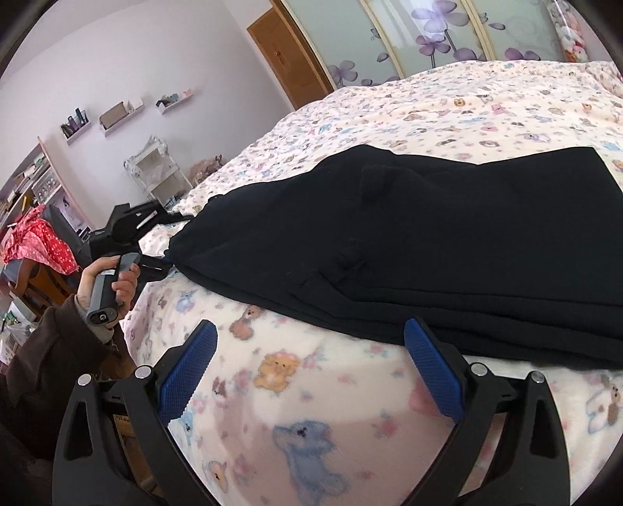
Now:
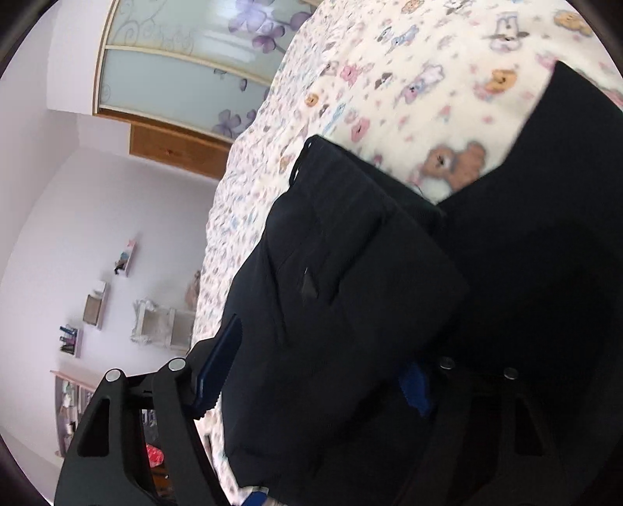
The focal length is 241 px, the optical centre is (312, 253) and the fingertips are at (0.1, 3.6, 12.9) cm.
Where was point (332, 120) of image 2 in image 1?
[471, 120]
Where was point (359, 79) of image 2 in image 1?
[502, 115]
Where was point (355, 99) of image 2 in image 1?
[495, 120]
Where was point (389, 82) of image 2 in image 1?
[520, 127]
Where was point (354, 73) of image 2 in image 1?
[501, 110]
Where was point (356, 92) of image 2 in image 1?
[497, 118]
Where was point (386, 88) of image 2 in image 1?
[517, 128]
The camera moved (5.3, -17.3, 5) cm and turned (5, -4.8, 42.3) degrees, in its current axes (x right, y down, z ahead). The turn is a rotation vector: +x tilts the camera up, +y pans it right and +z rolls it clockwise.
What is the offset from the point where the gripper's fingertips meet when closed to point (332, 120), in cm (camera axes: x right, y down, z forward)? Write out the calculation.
Same point in image 1: (471, 120)
Lens distortion: too large to triangulate
Estimated depth ≈ 24.6 cm
Right of the camera ≈ 2.3 cm
Down from the camera ≈ -15.4 cm
From the fingertips = (right, down, depth) - fingertips = (2.3, -15.4, 24.6) - (0.1, 3.6, 12.9) = (2.2, -19.0, 11.7) cm
Between the fingers? no
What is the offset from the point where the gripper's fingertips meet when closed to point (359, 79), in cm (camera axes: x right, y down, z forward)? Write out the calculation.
Same point in image 1: (502, 115)
Lens distortion: too large to triangulate
Estimated depth ≈ 20.7 cm
Right of the camera ≈ 5.1 cm
Down from the camera ≈ -18.8 cm
From the fingertips = (right, down, depth) - fingertips = (5.1, -18.8, 20.7) - (0.1, 3.6, 12.9) = (5.0, -22.4, 7.8) cm
Between the fingers? no
